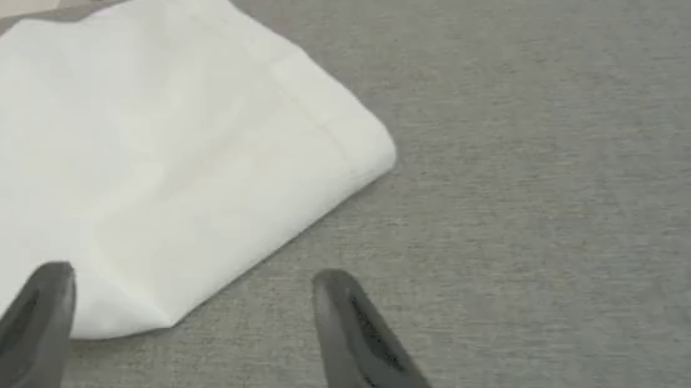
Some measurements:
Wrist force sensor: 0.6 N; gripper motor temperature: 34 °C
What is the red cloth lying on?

The cloth is white, not red, and it lies on a grey surface.

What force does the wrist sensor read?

The wrist force sensor reads 0.6 N.

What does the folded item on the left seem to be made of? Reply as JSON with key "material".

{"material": "fabric"}

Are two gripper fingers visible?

Yes, two are visible.

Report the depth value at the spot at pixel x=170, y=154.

21.7 cm

